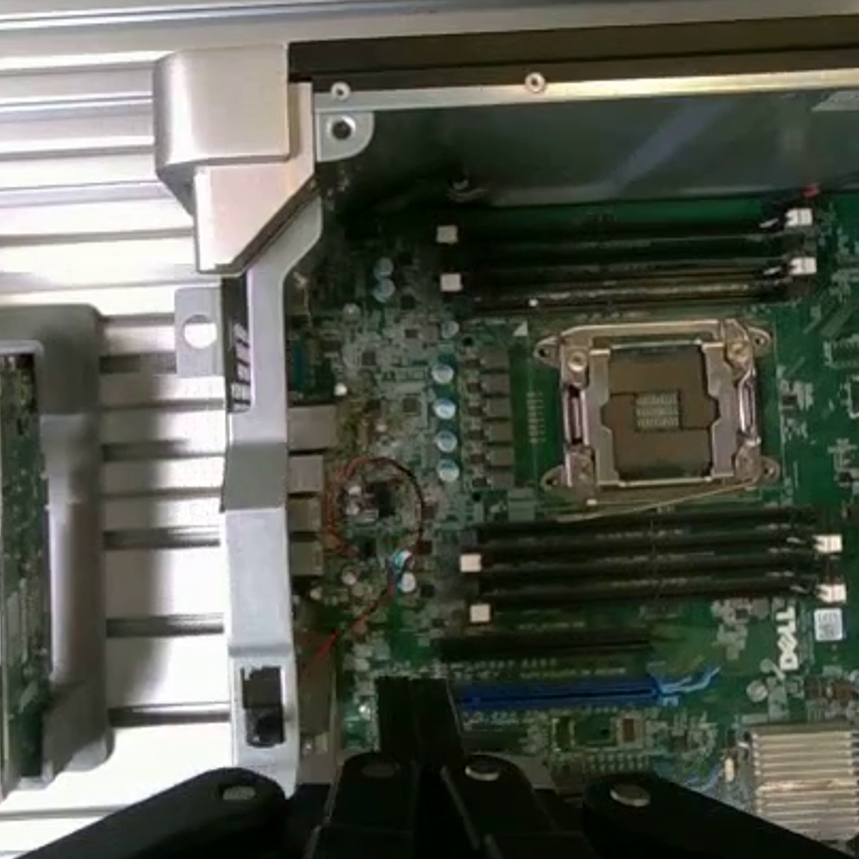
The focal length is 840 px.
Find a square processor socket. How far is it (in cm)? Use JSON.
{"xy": [658, 394], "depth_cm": 35.7}
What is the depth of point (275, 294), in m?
0.227
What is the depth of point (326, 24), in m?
0.383
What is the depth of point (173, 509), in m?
0.378
